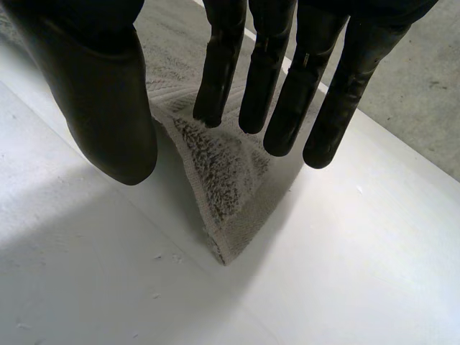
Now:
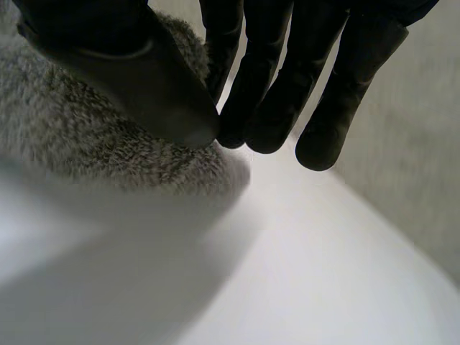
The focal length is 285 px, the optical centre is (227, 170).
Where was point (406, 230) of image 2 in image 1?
[436, 154]
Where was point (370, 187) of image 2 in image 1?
[393, 111]
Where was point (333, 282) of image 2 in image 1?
[354, 192]
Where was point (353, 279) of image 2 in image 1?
[378, 192]
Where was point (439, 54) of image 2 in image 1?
out of view
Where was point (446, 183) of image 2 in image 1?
out of view
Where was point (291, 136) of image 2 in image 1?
hidden
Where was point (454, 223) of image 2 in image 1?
out of view
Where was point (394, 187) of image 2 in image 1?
[420, 108]
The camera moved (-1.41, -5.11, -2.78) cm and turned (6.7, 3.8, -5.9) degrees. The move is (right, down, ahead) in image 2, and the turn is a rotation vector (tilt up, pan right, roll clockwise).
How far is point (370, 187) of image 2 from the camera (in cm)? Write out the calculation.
Same point in image 1: (393, 111)
Lens distortion: small
With the camera's turn undone = (393, 111) rotated by (-6.7, -3.8, 5.9) degrees = (370, 162)
Shift in y = 162 − 187 = -25 px
Pixels from centre = 162 − 170 = -8 px
Depth = (focal length × move down − pixels from centre × move ahead) / shift = (285 × (-5.11) − (-8) × (-2.78)) / (-25) = (-1456.35 − 22.24) / (-25) = -1478.59 / (-25) = 59.1 cm
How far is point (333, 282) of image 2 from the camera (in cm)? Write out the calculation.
Same point in image 1: (354, 192)
Lens distortion: small
With the camera's turn undone = (354, 192) rotated by (-6.7, -3.8, 5.9) degrees = (329, 237)
Shift in y = 237 − 282 = -45 px
Pixels from centre = 237 − 170 = 67 px
Depth = (focal length × move down − pixels from centre × move ahead) / shift = (285 × (-5.11) − 67 × (-2.78)) / (-45) = (-1456.35 − (-186.26)) / (-45) = -1270.09 / (-45) = 28.2 cm
